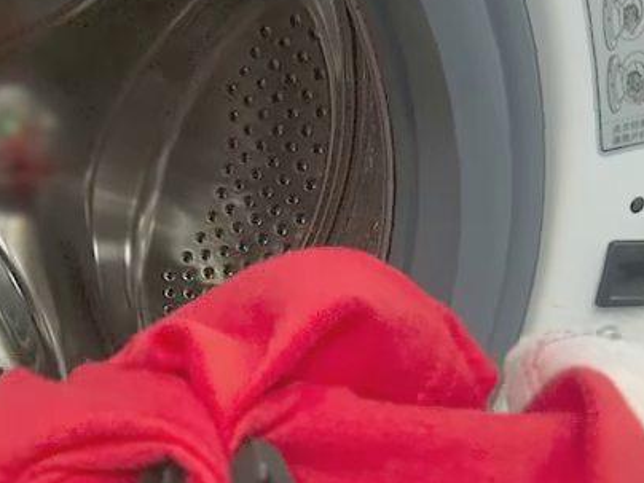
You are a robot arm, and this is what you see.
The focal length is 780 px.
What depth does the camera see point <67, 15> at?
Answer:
50.8 centimetres
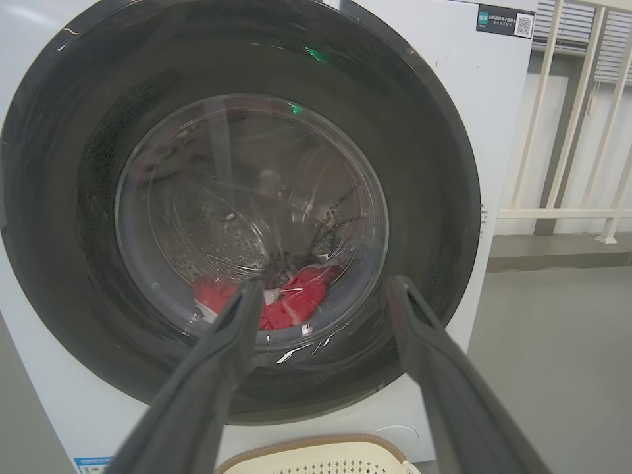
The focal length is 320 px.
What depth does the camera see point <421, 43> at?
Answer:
31.6 centimetres
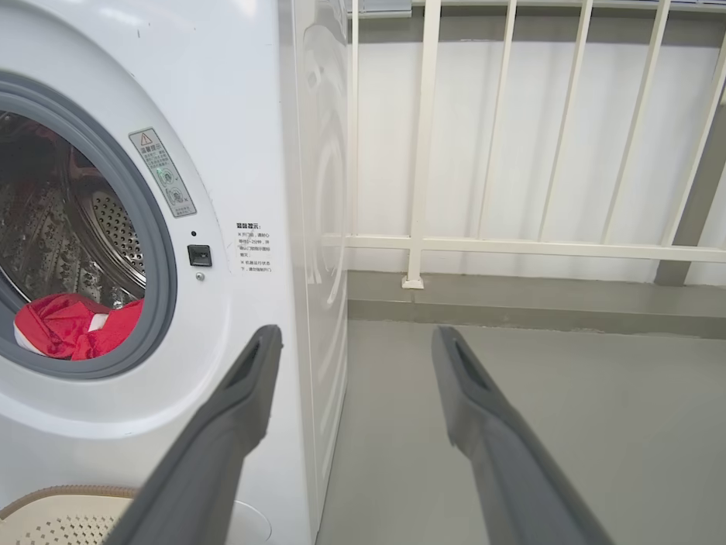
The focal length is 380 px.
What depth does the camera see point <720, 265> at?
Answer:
132.9 centimetres
